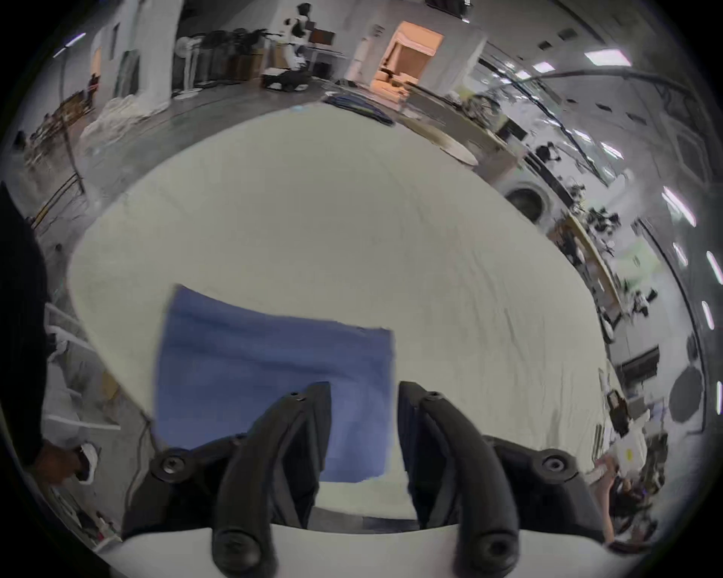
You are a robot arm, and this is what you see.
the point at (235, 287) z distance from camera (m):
0.212
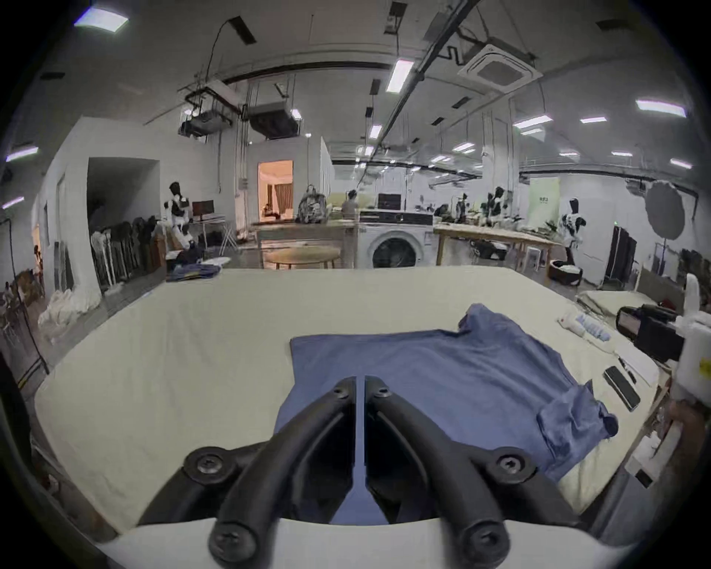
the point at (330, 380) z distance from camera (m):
0.380
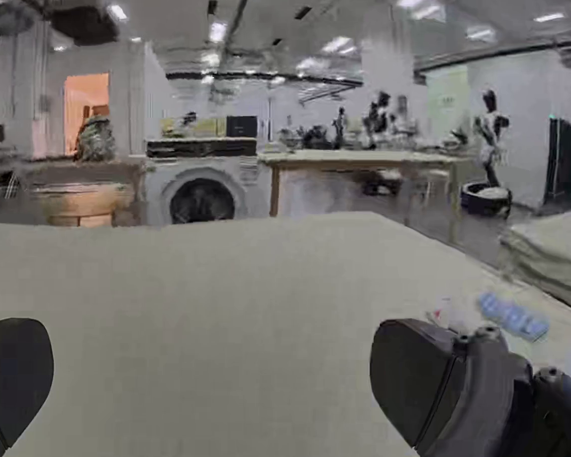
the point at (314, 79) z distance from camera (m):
8.160
